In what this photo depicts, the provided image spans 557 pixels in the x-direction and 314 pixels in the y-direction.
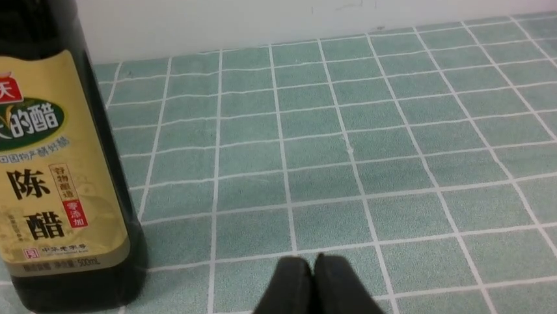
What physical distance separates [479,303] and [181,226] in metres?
0.172

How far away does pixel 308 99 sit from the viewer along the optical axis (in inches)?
18.03

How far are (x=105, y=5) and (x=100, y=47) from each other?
43 millimetres

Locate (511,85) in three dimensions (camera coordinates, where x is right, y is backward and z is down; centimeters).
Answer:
(17.5, -43.9, -5.4)

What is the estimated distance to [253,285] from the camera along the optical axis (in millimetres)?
310

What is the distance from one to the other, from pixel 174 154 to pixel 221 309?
14.7 centimetres

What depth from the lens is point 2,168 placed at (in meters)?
0.240

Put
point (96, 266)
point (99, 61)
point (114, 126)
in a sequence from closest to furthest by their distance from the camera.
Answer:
point (96, 266)
point (114, 126)
point (99, 61)

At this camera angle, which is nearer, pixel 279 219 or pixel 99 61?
pixel 279 219

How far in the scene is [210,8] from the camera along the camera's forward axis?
53.8cm

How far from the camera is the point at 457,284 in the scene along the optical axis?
0.969ft

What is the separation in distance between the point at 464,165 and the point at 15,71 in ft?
0.868

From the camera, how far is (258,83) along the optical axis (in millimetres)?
488

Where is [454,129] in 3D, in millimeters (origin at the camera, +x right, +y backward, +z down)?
(121, -402, -19)

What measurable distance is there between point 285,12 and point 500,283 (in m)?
0.332

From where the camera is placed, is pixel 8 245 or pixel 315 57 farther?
pixel 315 57

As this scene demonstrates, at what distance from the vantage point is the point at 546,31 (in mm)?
504

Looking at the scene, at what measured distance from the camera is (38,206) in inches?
10.04

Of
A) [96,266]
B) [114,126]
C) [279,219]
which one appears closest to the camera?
[96,266]

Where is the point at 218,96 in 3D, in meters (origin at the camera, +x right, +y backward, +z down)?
(-0.048, -0.477, -0.049)

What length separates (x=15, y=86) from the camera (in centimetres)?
22.0

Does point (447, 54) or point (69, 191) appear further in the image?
point (447, 54)
